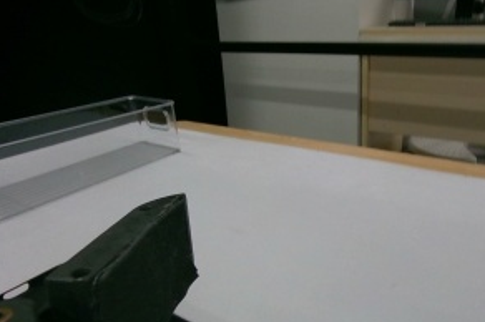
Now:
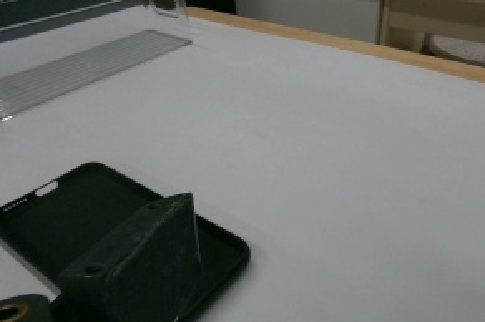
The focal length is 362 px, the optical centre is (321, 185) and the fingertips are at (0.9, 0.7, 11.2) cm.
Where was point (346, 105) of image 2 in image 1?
[322, 199]
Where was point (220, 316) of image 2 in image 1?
out of view
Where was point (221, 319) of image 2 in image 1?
out of view
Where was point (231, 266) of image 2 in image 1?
out of view
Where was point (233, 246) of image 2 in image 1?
out of view
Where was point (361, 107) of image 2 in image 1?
[336, 200]
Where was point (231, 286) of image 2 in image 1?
out of view
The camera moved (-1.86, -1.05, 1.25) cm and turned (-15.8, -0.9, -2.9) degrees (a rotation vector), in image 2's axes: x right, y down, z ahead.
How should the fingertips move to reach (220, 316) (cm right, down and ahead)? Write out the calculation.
Same point in image 1: out of view, so can't triangulate
Depth by eye ≈ 18.8 cm
Right of the camera = (x - centre x) × depth / focal length = (220 - 321) × 18.8 / 362 = -5.2 cm
Down from the camera = (y - centre y) × depth / focal length = (316 - 185) × 18.8 / 362 = 6.8 cm
From the fingertips = (right, down, depth) - fingertips = (-5.2, 6.8, 18.8) - (0.9, 0.7, 11.2) = (-6.1, 6.1, 7.6) cm
Between the fingers? no
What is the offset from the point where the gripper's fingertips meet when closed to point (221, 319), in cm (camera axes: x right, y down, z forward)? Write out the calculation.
Same point in image 1: out of view, so can't triangulate
Depth by eye ≈ 18.7 cm
Right of the camera = (x - centre x) × depth / focal length = (221 - 321) × 18.7 / 362 = -5.2 cm
Down from the camera = (y - centre y) × depth / focal length = (319 - 185) × 18.7 / 362 = 6.9 cm
From the fingertips = (right, down, depth) - fingertips = (-5.2, 6.9, 18.7) - (0.9, 0.7, 11.2) = (-6.1, 6.2, 7.5) cm
Between the fingers? no
